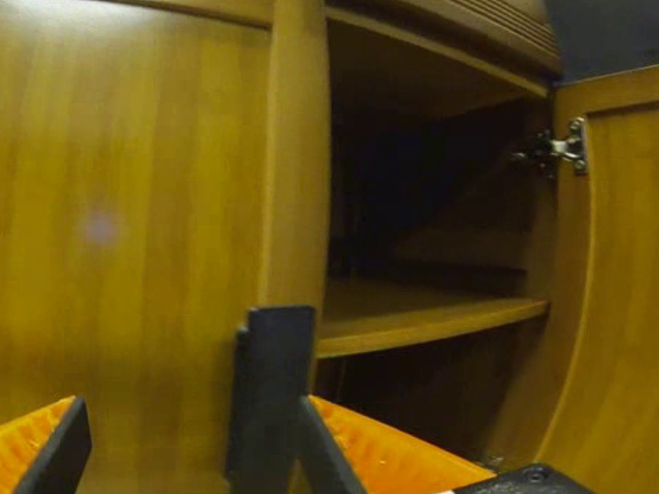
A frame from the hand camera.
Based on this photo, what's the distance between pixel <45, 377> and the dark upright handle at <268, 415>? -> ~9.8 cm
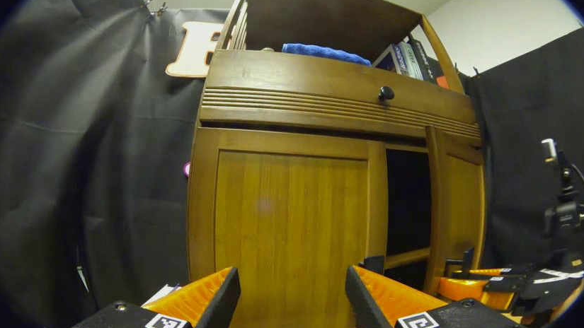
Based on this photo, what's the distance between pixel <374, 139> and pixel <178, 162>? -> ~54.6 cm
